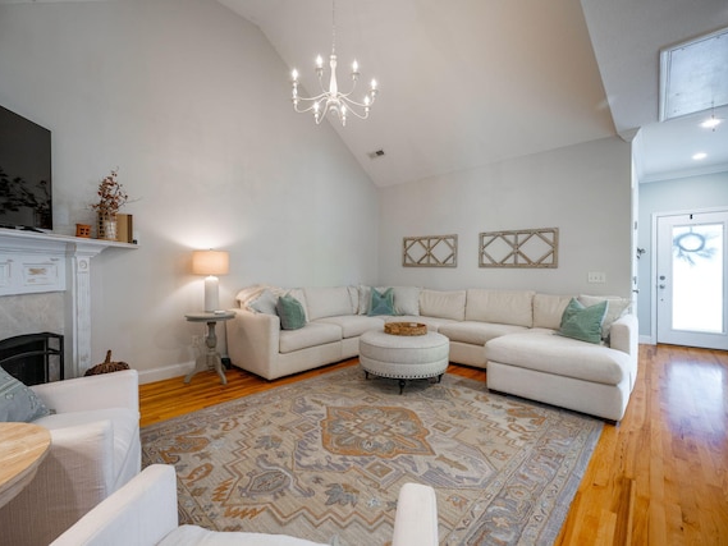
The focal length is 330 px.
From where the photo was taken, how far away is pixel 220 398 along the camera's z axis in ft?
9.21

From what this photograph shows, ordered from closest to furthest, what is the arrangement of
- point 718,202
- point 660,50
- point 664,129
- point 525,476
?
point 525,476 → point 660,50 → point 664,129 → point 718,202

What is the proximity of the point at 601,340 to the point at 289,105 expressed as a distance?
4437 millimetres

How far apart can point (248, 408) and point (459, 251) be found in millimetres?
3426

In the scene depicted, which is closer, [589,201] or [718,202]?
[589,201]

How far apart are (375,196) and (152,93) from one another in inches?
134

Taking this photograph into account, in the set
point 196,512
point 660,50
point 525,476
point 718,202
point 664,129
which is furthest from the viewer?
point 718,202

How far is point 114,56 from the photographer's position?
292 centimetres

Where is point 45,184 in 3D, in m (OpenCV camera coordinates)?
(-2.31, -0.64, 2.37)

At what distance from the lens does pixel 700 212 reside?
4724mm

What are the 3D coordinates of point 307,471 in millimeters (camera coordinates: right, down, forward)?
(-308, 1086, 1798)

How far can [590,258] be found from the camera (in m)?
3.68

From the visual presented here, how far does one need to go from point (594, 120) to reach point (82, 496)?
185 inches

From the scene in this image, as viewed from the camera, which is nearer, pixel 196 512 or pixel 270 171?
pixel 196 512

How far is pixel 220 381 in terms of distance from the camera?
3.20 meters

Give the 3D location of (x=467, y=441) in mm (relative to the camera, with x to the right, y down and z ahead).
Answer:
(664, 1082, 2107)

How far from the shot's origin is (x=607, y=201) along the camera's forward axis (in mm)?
3573

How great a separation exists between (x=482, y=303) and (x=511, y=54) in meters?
2.70

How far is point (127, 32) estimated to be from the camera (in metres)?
2.99

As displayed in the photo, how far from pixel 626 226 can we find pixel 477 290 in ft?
5.54

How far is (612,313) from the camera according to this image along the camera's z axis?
313 cm

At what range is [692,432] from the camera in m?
2.31

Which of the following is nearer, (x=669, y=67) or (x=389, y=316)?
(x=669, y=67)
